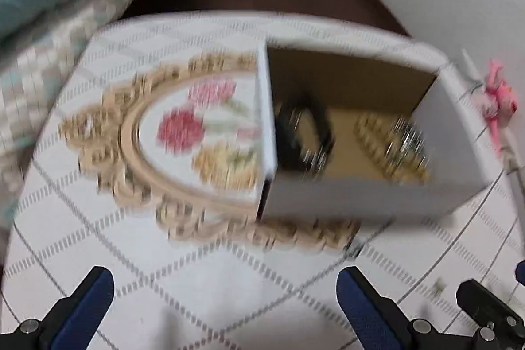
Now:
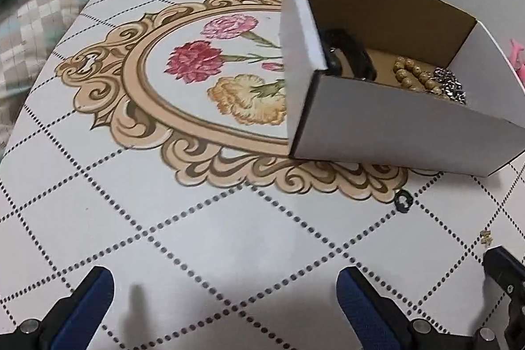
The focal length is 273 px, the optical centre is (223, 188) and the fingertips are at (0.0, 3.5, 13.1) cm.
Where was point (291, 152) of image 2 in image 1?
[258, 215]
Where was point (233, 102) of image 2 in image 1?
[213, 171]
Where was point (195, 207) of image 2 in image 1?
[184, 257]
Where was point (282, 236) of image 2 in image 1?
[252, 281]
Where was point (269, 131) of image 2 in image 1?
[241, 196]
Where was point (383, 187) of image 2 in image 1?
[337, 236]
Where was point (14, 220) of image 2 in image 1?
[33, 265]
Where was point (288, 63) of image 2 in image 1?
[258, 132]
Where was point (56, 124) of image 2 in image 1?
[63, 181]
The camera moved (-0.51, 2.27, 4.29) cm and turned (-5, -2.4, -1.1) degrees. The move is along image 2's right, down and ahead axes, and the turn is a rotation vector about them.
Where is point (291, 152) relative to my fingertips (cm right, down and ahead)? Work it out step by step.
Match in image 1: (258, 215)
Lens distortion: small
Corrected for the turn = (258, 215) rotated by (5, 2.4, 1.1) degrees = (269, 192)
Shift in y = 192 - 152 = 40 px
Pixels from centre = 192 - 188 = 4 px
Depth = (focal length * move down - pixels from centre * move ahead) / shift = (273 * 2.27 - 4 * 4.29) / 40 = (619.71 - 17.16) / 40 = 602.55 / 40 = 15.1 cm
Right of the camera ≈ 3.9 cm
Down from the camera ≈ -2.1 cm
Offset = (right, down, depth) - fingertips = (3.9, -2.1, 15.1) - (0.0, 3.5, 13.1) = (3.9, -5.6, 2.0) cm
Between the fingers? no
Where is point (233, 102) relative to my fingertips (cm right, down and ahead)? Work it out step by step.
Match in image 1: (213, 171)
Lens distortion: small
Corrected for the turn = (213, 171) rotated by (5, 2.4, 1.1) degrees = (225, 147)
Shift in y = 147 - 102 = 45 px
Pixels from centre = 147 - 188 = -41 px
Depth = (focal length * move down - pixels from centre * move ahead) / shift = (273 * 2.27 - (-41) * 4.29) / 45 = (619.71 - (-175.89)) / 45 = 795.6 / 45 = 17.7 cm
Right of the camera ≈ 0.6 cm
Down from the camera ≈ -5.8 cm
Offset = (right, down, depth) - fingertips = (0.6, -5.8, 17.7) - (0.0, 3.5, 13.1) = (0.6, -9.3, 4.6) cm
Between the fingers? no
